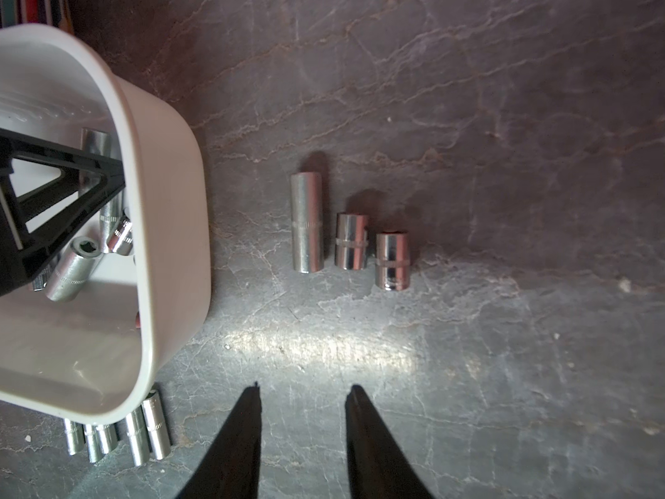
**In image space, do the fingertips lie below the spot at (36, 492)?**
No.

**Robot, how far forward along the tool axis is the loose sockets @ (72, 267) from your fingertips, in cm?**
About 10.5 cm.

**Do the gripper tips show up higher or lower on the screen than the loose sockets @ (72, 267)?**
In the photo, the gripper tips appear lower than the loose sockets @ (72, 267).

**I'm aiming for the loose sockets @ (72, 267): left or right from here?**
The loose sockets @ (72, 267)? left.

